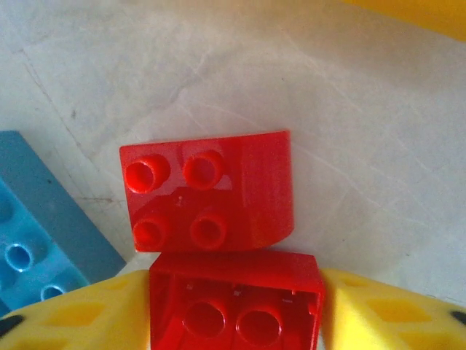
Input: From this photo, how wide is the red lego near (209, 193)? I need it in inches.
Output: 1.1 in
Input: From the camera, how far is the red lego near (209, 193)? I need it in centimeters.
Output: 7.5 cm
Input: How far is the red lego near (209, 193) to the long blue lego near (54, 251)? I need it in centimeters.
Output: 5.4 cm
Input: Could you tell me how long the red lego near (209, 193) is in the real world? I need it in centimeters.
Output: 4.8 cm
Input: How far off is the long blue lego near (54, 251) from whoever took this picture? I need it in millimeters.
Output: 88 mm
